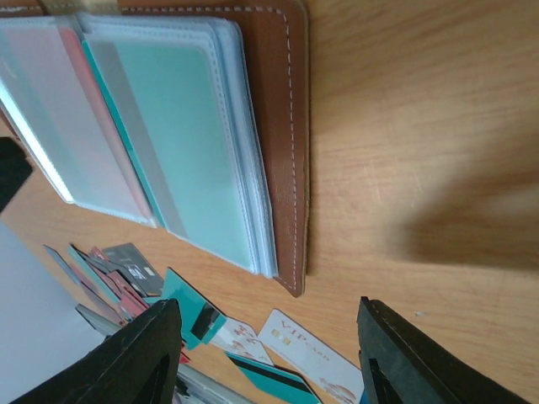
<question>Is it necessary for the reddish card located at (59, 118) to move right to become aligned with the motionless gripper?
A) No
B) Yes</question>
<answer>B</answer>
<question>Direction check: does moving the reddish card located at (59, 118) to the teal card located at (181, 143) mean going left or right in the image?
A) right
B) left</question>
<answer>A</answer>
